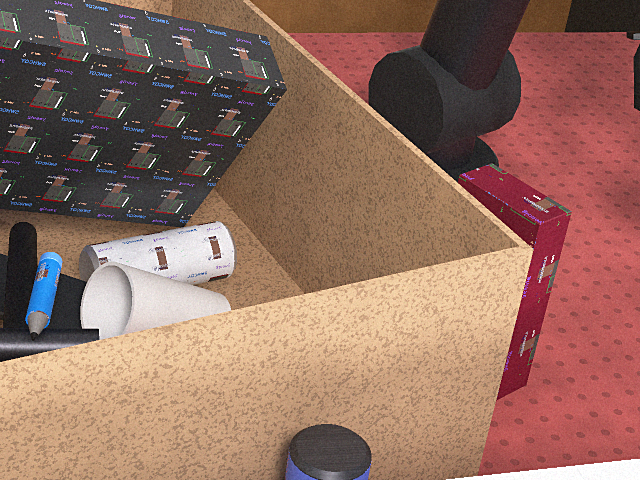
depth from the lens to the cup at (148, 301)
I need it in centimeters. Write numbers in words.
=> one hundred one centimetres
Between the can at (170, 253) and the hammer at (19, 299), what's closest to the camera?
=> the hammer
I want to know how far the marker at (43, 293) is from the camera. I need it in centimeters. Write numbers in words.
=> ninety-two centimetres
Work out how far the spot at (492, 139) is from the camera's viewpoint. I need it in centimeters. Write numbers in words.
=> one hundred fifty centimetres
